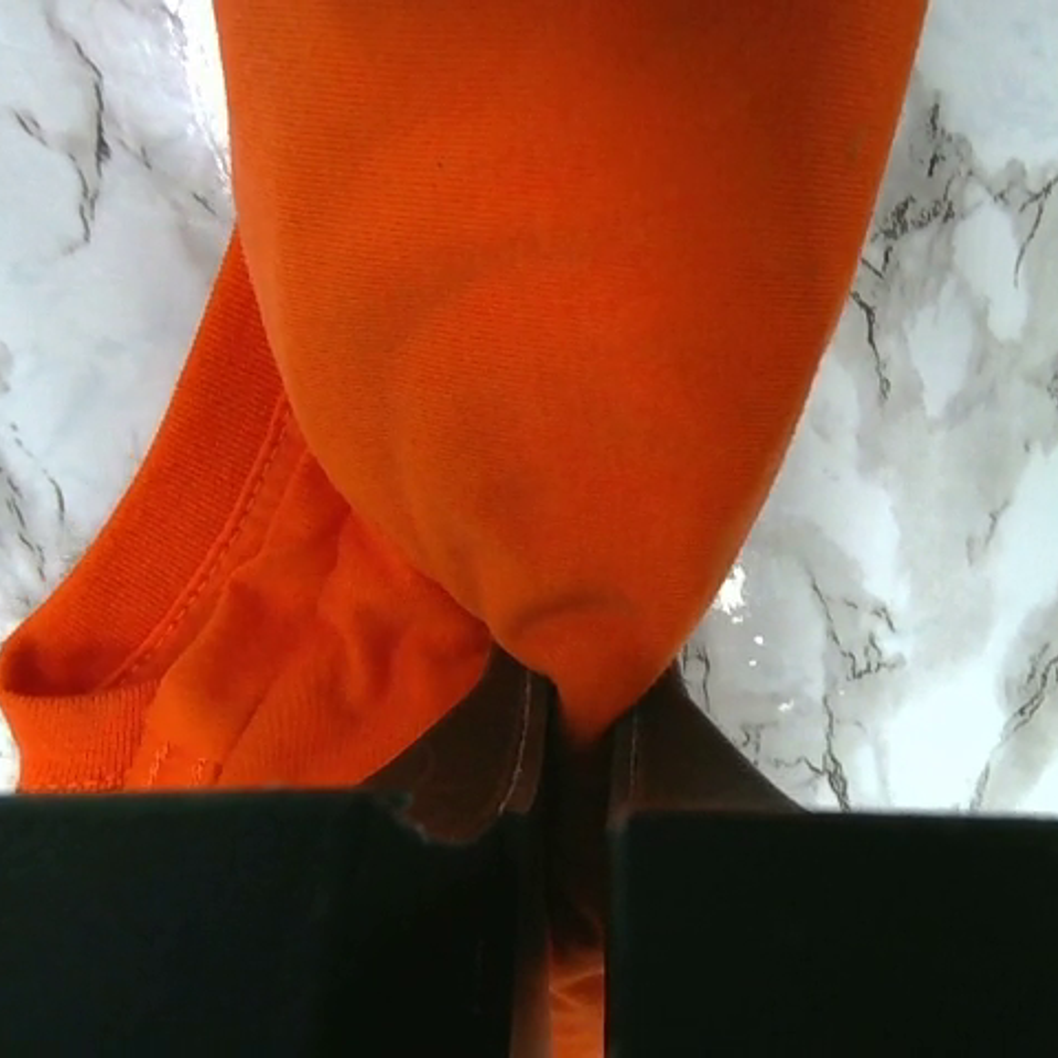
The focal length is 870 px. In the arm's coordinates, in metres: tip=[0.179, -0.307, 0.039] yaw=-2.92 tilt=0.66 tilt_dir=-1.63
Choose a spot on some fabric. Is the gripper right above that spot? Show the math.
Fabric: at (565, 333)
Going straight down, the gripper lands at: (576, 604)
Offset right in the picture ~ -0.010 m
Offset up in the picture ~ 0.052 m
Picture right, in the arm's axes = (cos(yaw), sin(yaw)) = (cos(-2.92), sin(-2.92)) = (-0.976, -0.220)
Picture up, in the arm's axes = (-sin(yaw), cos(yaw)) = (0.220, -0.976)
Move = offset right * picture right + offset up * picture up = -0.010 * (-0.976, -0.220) + 0.052 * (0.220, -0.976) = (0.021, -0.049) m
New position = tip + move = (0.179, -0.307) + (0.021, -0.049) = (0.200, -0.356) m
Distance to move = sqrt(0.021**2 + (-0.049)**2) = 0.053 m
Lined up (within 0.02 m)? 0.053 >= 0.02, so no
